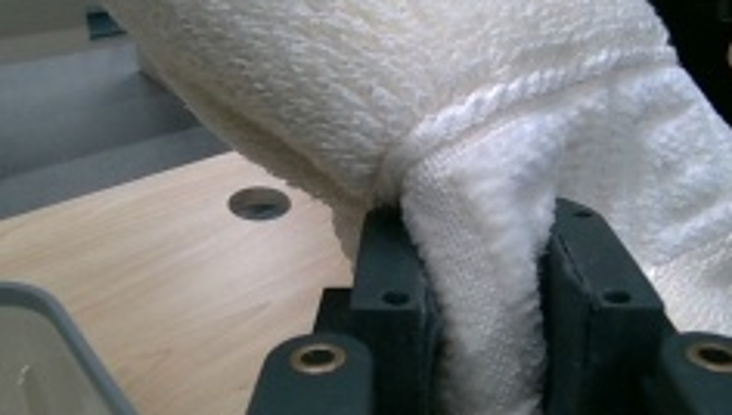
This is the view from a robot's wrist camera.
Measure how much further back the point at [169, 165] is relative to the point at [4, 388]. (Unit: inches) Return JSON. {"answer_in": 53.0}
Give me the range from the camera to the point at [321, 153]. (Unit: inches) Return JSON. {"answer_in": 3.7}
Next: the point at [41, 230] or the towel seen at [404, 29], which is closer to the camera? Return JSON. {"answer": "towel seen at [404, 29]"}
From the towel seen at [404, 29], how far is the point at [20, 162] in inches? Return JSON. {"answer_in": 69.1}
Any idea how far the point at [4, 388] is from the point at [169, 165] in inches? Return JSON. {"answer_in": 54.9}
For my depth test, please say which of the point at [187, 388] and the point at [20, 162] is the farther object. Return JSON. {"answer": "point at [20, 162]"}
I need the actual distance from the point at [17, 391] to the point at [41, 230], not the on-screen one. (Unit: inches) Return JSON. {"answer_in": 7.2}
